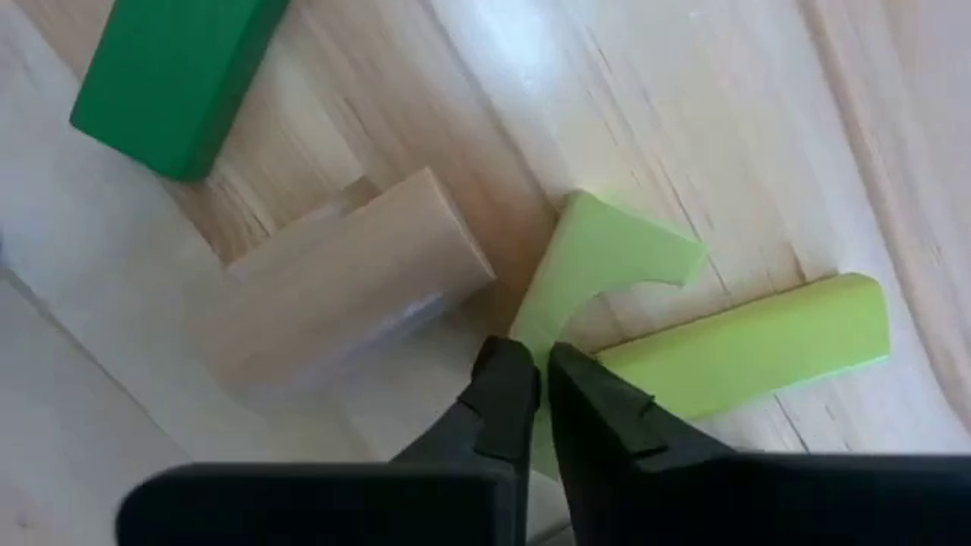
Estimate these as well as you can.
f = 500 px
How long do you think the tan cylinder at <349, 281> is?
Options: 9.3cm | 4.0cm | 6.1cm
6.1cm
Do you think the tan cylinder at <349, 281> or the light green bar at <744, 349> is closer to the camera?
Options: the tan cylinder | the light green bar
the tan cylinder
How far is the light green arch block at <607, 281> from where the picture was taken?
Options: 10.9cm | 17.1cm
10.9cm
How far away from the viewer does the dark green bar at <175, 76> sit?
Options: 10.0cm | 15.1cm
10.0cm
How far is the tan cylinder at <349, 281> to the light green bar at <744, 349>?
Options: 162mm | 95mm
95mm
